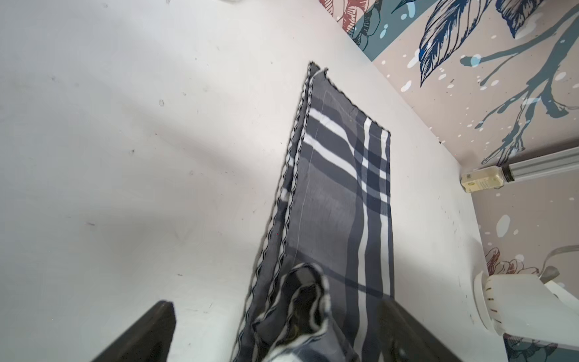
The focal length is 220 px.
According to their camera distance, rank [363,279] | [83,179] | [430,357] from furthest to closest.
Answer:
[363,279]
[83,179]
[430,357]

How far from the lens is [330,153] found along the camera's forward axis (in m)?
0.31

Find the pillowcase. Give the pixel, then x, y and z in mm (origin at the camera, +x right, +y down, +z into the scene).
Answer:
(338,194), at (64, 16, 297)

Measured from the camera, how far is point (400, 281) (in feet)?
1.10

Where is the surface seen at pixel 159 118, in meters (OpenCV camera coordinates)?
(-0.106, -0.047, 0.176)

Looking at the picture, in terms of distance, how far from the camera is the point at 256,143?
0.23m

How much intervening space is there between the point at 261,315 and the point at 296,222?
89 mm

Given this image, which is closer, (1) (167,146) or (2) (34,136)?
(2) (34,136)

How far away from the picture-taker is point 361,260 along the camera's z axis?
28.8 cm

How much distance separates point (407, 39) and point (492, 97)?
11.02 inches

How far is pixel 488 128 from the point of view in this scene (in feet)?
2.12

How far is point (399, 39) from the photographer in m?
0.47

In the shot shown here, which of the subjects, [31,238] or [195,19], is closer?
[31,238]

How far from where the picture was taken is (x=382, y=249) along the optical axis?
32.8 centimetres

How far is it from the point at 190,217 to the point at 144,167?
0.05m

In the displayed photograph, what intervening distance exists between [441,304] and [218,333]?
40.6cm

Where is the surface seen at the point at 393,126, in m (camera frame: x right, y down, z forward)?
(0.216, -0.106, 0.481)

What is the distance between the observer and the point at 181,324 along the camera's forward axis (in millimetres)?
149
